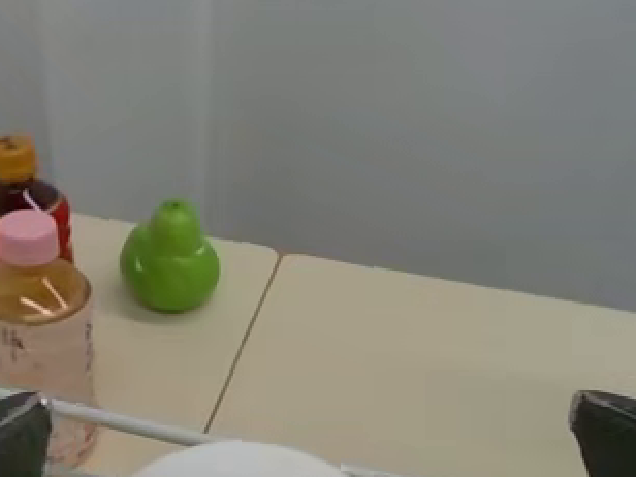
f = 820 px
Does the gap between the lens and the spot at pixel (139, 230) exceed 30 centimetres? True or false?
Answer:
True
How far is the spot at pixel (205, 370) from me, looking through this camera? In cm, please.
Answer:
Roughly 54.0 centimetres
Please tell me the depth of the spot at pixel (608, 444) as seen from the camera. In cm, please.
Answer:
Roughly 9.4 centimetres
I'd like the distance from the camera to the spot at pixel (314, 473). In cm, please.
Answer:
Roughly 7.4 centimetres
